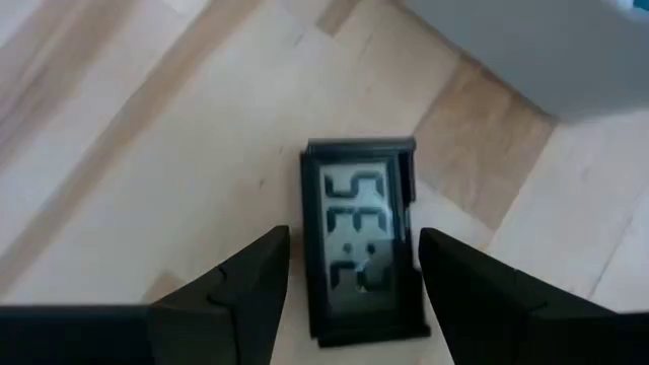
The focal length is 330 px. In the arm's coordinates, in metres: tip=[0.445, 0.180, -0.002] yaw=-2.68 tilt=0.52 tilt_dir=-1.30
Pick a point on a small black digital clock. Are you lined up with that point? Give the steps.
Small black digital clock: at (362, 238)
Spot straight below the gripper: (357, 239)
Error right in the image: about 0.000 m
Error up in the image: about 0.001 m
Image right, in the arm's axes = (cos(yaw), sin(yaw)) = (cos(-2.68), sin(-2.68)) = (-0.895, -0.445)
Image up, in the arm's axes = (-sin(yaw), cos(yaw)) = (0.445, -0.895)
Move = error right * image right + error up * image up = 0.000 * (-0.895, -0.445) + 0.001 * (0.445, -0.895) = (0.000, -0.001) m
Target = tip + move = (0.445, 0.180) + (0.000, -0.001) = (0.445, 0.179) m
Length of the move = sqrt(0.000^2 + (-0.001)^2) = 0.001 m
Lined up (within 0.02 m)? 0.001 < 0.02, so yes
